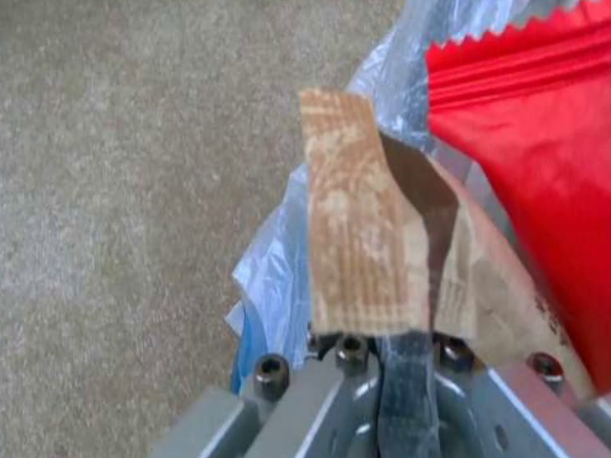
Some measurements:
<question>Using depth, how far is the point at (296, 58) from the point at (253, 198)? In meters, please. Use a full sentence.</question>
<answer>The Euclidean distance from the point at (296, 58) to the point at (253, 198) measures 0.149 m.</answer>
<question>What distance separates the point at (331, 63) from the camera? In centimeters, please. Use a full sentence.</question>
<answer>The point at (331, 63) appears at a camera distance of 49.0 cm.</answer>
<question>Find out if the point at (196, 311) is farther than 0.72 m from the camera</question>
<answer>Nope.</answer>
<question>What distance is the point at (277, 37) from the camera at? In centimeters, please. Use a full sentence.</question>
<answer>The point at (277, 37) appears at a camera distance of 49.4 cm.</answer>
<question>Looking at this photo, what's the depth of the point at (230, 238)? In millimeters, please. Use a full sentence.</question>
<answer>The estimated depth of the point at (230, 238) from the camera is 407 mm.</answer>
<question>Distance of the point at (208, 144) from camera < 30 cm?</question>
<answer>Nope.</answer>
